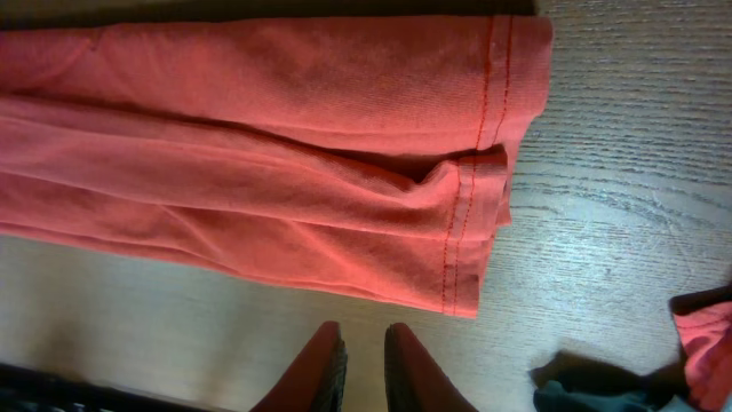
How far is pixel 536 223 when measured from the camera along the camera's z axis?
7.17 inches

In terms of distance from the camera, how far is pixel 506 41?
0.397ft

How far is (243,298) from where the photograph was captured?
0.889ft

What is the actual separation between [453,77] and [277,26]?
0.236 feet

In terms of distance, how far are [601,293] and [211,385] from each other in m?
0.36

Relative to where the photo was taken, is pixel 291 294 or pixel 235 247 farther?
pixel 291 294

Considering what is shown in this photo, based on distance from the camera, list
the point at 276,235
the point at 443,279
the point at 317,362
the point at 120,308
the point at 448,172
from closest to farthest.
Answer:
the point at 317,362 < the point at 448,172 < the point at 443,279 < the point at 276,235 < the point at 120,308

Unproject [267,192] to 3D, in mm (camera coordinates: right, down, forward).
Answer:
(-47, -6, 184)

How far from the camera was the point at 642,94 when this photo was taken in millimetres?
140

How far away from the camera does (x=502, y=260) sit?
0.656 feet

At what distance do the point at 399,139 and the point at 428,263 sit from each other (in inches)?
2.58

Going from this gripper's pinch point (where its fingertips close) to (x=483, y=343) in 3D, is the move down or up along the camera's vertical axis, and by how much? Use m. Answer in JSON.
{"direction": "down", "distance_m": 0.056}

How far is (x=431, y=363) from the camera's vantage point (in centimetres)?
7.1

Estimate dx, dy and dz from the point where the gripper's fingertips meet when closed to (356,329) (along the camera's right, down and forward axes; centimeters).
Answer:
(-0.4, 5.3, 16.9)

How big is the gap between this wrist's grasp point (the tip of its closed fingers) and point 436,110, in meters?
0.08

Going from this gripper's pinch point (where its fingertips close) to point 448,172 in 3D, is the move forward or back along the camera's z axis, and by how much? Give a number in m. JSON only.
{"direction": "forward", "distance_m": 0.054}

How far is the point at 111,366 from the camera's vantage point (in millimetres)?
399

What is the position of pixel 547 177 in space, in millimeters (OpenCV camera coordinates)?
(84, -12, 167)

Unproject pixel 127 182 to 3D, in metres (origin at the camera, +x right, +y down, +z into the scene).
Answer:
(-0.129, -0.013, 0.202)

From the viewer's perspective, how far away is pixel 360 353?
0.28 metres

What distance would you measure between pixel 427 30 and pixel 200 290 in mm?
242

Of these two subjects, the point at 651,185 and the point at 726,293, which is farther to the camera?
the point at 726,293

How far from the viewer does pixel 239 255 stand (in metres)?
0.21

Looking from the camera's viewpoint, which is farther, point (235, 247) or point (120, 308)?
point (120, 308)

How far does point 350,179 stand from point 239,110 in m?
0.06

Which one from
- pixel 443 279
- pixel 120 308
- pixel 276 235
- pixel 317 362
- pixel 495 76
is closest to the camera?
pixel 317 362

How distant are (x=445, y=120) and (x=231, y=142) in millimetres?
98
